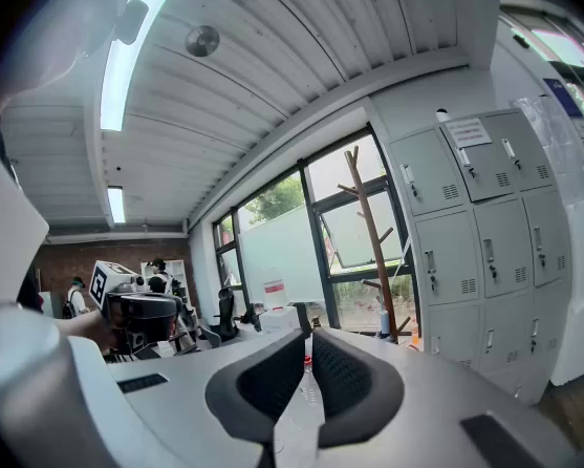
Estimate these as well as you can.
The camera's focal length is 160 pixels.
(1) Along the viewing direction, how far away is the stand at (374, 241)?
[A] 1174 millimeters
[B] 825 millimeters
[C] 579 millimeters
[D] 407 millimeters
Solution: C
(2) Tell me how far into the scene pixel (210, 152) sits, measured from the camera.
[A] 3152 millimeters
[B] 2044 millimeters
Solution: B
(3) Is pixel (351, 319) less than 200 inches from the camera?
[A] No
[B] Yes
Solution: B
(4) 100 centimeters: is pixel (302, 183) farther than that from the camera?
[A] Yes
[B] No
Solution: A
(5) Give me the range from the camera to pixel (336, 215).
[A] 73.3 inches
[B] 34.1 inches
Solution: A
